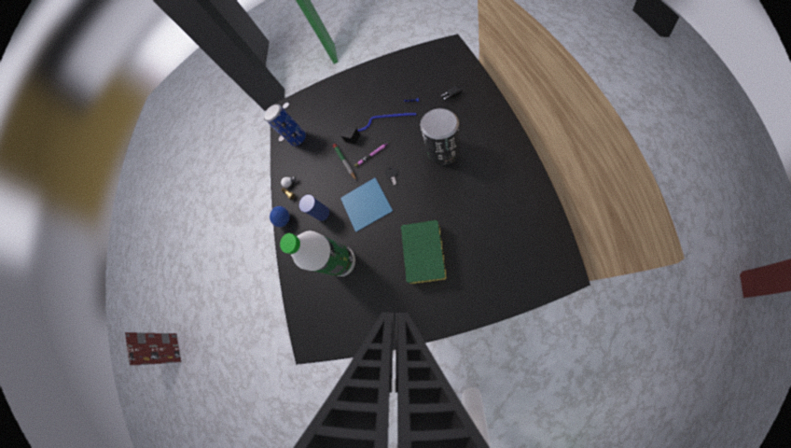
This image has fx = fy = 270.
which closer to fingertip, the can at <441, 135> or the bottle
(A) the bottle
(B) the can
(A) the bottle
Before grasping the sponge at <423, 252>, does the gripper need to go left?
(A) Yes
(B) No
(B) No
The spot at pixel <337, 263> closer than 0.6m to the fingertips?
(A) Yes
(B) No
(A) Yes
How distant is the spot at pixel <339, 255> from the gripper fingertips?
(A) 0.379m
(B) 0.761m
(A) 0.379m
